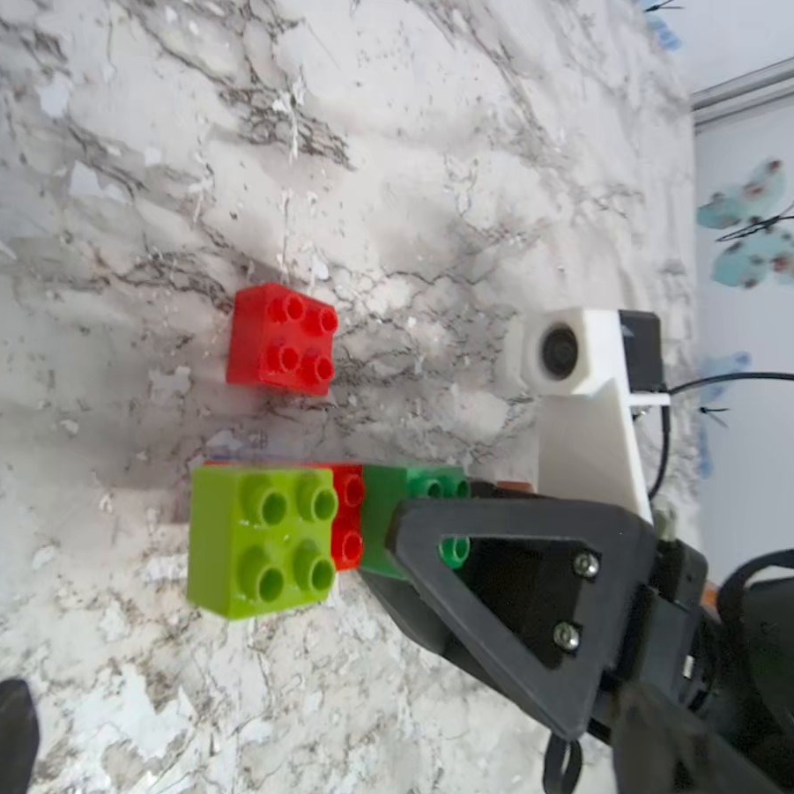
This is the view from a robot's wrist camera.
The green brick at pixel (263, 515) has a width of 3.6 cm.
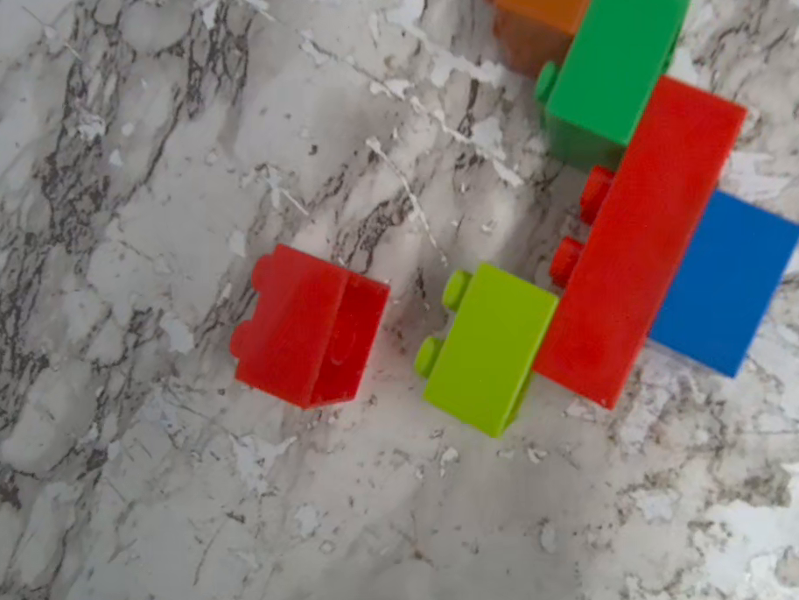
The blue brick at pixel (744, 243) has a width of 1.9 cm.
